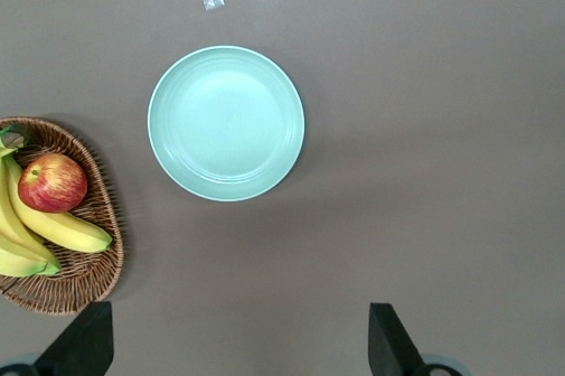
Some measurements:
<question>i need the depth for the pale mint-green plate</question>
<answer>approx. 0.564 m</answer>
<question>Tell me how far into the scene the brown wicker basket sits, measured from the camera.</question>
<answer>approx. 0.613 m</answer>
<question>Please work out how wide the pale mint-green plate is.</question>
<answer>approx. 0.198 m</answer>
